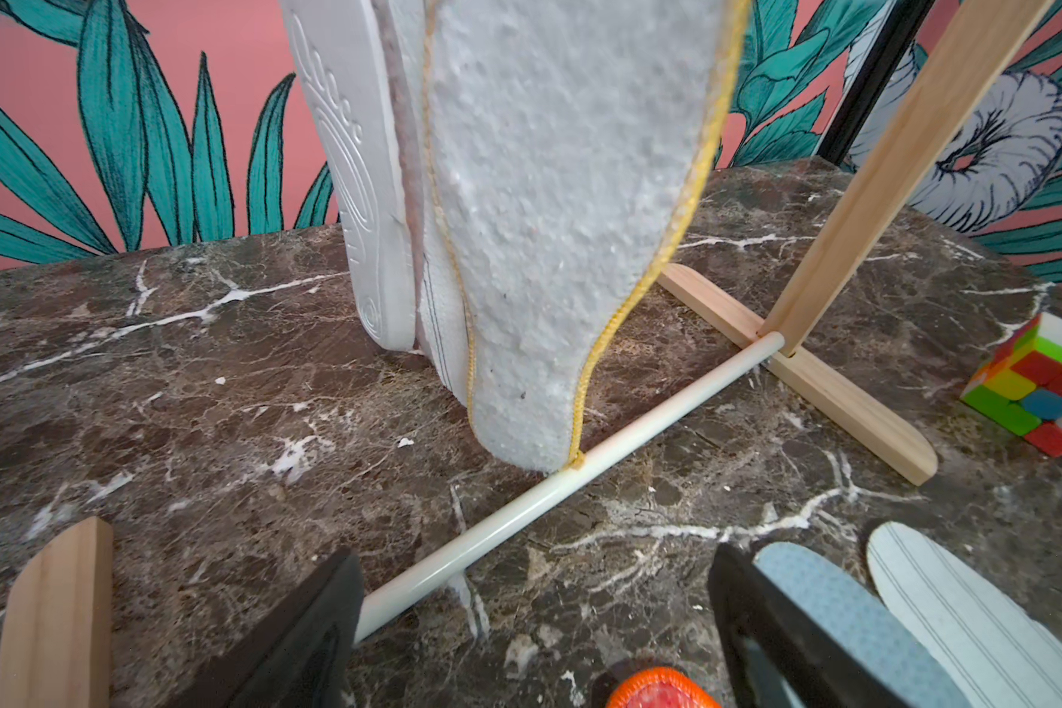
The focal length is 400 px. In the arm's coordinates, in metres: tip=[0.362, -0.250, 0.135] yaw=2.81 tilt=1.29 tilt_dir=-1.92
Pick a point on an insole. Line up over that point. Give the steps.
Insole: pixel (1010, 664)
Where the gripper would land: (510, 674)
Offset right in the image ≈ 0.237 m
Offset up in the image ≈ 0.006 m
Image right, in the arm's axes = (cos(yaw), sin(yaw)) = (cos(2.81), sin(2.81)) = (-0.946, 0.326)
Image up, in the arm's axes = (-sin(yaw), cos(yaw)) = (-0.326, -0.946)
Move = offset right * image right + offset up * image up = 0.237 * (-0.946, 0.326) + 0.006 * (-0.326, -0.946) = (-0.226, 0.072) m
Goal = tip + move = (0.362, -0.250) + (-0.226, 0.072) = (0.136, -0.178) m
Length of the move = sqrt((-0.226)^2 + 0.072^2) = 0.237 m
Already lined up (within 0.02 m)? 0.237 >= 0.02, so no
